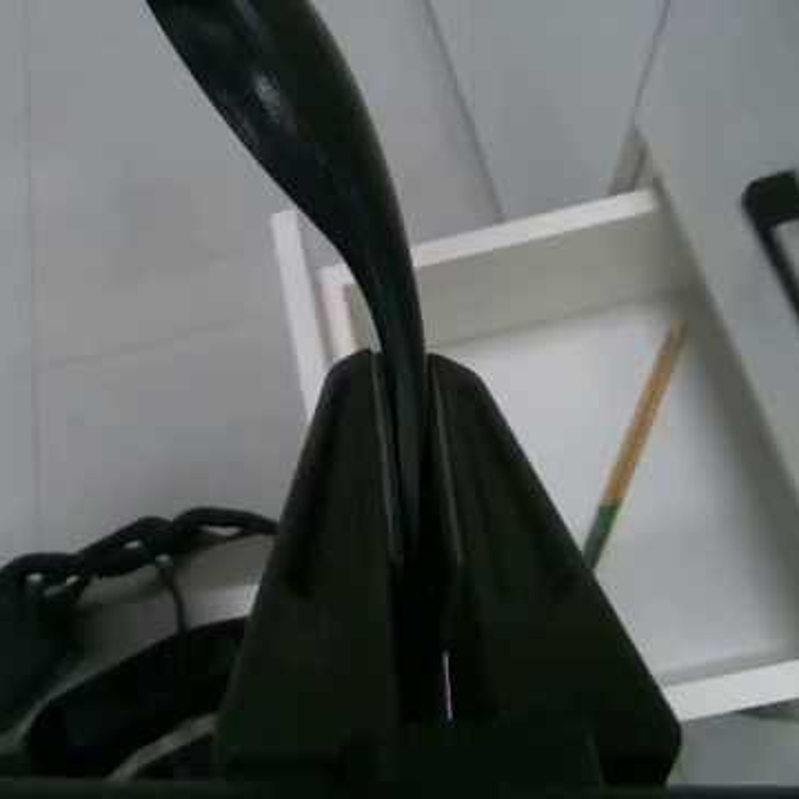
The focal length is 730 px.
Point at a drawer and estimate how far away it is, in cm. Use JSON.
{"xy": [560, 289], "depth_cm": 57.2}
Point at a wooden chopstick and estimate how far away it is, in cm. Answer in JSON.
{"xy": [629, 456], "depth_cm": 57.3}
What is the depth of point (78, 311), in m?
1.193
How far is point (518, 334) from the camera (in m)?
0.621
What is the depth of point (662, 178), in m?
0.457
